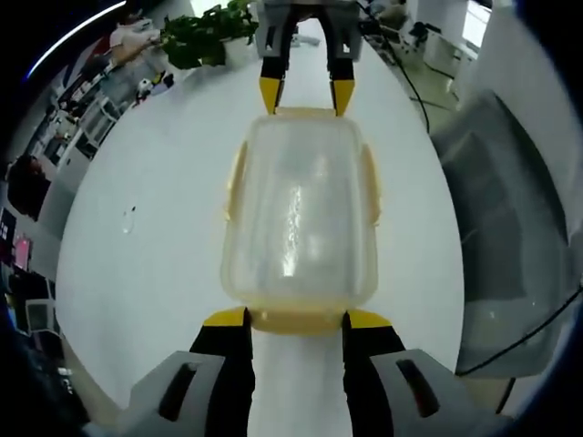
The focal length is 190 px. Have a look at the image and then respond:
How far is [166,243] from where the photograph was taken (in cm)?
25.8

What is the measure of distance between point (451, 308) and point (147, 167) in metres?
0.630

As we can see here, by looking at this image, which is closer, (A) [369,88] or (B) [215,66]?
(A) [369,88]

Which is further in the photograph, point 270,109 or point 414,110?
point 414,110

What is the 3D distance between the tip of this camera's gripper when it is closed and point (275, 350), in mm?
127

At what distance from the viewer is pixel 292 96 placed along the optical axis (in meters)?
0.366

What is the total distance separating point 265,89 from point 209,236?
0.204m

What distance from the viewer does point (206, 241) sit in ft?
0.831

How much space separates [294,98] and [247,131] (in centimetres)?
13.4

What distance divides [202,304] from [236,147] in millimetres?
263

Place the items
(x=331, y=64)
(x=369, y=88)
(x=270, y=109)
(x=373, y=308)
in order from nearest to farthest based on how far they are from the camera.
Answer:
(x=331, y=64), (x=270, y=109), (x=373, y=308), (x=369, y=88)

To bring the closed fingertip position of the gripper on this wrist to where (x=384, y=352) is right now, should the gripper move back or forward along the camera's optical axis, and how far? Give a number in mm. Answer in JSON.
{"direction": "back", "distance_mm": 67}

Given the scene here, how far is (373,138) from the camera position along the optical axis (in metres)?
0.299

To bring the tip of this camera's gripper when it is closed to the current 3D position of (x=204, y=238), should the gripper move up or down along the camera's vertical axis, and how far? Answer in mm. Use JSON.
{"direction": "up", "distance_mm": 23}

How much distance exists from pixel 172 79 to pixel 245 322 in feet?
3.044

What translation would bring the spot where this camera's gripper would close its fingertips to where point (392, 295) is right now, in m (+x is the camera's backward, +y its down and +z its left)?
(-0.080, 0.043, -0.120)

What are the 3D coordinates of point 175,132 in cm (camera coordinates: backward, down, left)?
(-37.0, -21.3, 29.7)

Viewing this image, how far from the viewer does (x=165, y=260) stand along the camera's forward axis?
0.247 meters

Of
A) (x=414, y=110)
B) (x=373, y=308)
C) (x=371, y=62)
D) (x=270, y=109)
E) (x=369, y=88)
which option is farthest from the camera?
(x=371, y=62)

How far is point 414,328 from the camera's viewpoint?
18.3cm

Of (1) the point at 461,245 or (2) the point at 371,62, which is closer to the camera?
(1) the point at 461,245

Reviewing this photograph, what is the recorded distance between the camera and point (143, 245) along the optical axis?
0.262 m

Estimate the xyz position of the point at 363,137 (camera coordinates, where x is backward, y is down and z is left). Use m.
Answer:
(-0.302, -0.144, -0.116)

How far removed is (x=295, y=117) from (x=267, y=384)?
0.315 metres

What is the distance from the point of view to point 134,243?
265 mm

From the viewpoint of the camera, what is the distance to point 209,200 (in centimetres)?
27.9

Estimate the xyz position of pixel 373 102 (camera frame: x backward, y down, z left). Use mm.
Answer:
(-343, -257, -169)
